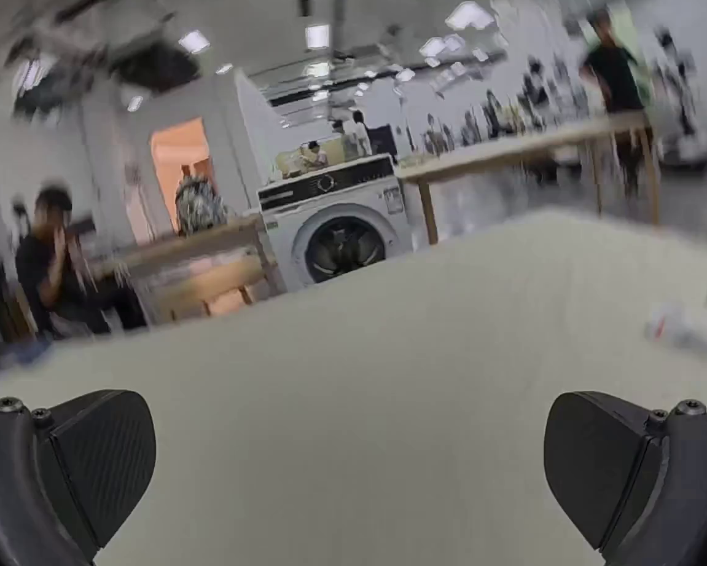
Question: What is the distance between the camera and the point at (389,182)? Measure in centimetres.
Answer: 139.6

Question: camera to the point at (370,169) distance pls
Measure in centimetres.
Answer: 137.6

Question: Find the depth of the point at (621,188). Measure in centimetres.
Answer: 268.9

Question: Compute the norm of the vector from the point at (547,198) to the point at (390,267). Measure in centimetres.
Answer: 324.7

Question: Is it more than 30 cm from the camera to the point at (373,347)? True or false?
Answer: True

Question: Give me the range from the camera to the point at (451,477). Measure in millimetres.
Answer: 314

